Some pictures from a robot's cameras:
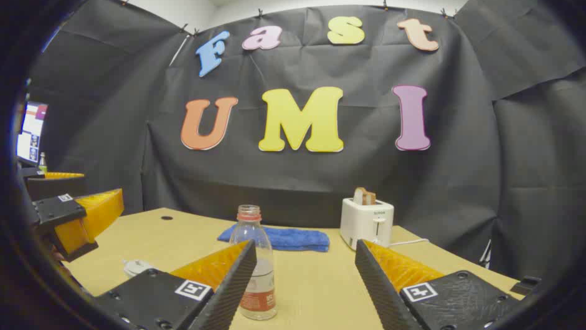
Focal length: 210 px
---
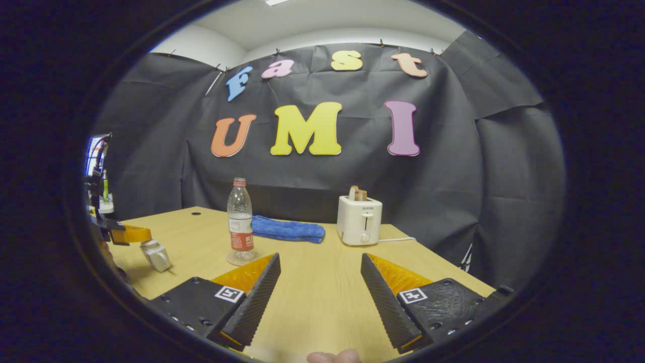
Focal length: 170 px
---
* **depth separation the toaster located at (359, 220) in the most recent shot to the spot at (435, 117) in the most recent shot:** 4 inches
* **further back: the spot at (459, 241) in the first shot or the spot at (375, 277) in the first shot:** the spot at (459, 241) in the first shot
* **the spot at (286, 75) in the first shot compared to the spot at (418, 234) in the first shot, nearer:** the spot at (418, 234) in the first shot
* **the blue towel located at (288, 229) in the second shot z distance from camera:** 22 inches
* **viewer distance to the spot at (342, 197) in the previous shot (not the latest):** 30 inches
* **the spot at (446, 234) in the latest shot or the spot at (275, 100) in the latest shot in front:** the spot at (446, 234) in the latest shot
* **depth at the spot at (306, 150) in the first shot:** 32 inches
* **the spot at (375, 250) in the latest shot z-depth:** 19 inches
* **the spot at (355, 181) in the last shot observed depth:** 28 inches
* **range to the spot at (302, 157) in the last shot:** 30 inches
